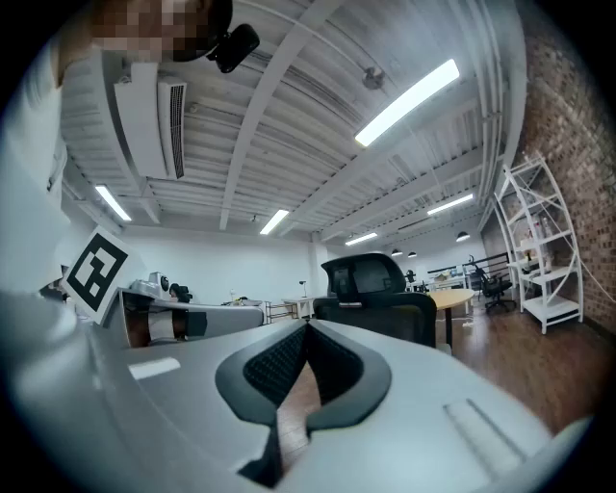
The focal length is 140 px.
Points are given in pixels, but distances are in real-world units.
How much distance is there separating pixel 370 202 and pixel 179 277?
5.163m

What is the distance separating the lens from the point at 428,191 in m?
2.518

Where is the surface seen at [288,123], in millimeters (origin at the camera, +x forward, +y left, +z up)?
(1545, 275, 1579)

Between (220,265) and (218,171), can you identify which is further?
(220,265)

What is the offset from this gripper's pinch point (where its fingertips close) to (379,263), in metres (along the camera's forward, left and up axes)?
(0.354, -0.243, -0.005)

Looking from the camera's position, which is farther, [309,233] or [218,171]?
[309,233]

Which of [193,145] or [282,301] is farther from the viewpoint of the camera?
[282,301]

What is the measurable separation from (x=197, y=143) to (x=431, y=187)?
13.963ft

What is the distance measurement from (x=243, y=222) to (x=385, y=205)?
3.822 m

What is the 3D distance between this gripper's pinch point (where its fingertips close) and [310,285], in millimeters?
4765

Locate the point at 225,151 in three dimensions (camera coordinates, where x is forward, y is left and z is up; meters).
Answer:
(1.793, 1.265, 1.425)

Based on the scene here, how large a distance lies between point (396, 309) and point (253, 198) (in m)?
3.266

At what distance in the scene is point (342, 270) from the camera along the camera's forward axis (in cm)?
50.2

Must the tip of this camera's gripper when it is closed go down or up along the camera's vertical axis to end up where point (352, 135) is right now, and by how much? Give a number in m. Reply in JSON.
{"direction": "up", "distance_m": 1.651}

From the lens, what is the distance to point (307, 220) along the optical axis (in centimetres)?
438.0

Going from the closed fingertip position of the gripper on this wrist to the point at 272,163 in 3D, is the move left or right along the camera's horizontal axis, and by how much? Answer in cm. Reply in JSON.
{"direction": "left", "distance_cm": 59.8}

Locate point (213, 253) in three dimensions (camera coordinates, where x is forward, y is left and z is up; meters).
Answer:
(3.317, 2.457, -0.197)

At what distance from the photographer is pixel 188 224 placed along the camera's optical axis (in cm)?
307.7

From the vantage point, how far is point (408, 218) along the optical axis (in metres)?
4.436

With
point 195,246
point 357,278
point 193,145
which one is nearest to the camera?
point 357,278

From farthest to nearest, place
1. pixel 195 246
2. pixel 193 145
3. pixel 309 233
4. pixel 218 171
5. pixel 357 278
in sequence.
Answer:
pixel 309 233, pixel 195 246, pixel 218 171, pixel 193 145, pixel 357 278

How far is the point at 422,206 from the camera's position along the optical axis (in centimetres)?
387.4

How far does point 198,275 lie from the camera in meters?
3.028

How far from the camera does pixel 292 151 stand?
6.551 feet

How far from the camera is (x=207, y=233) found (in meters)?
3.320

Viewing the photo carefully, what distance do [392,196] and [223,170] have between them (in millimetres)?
3609

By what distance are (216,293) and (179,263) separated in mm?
1170
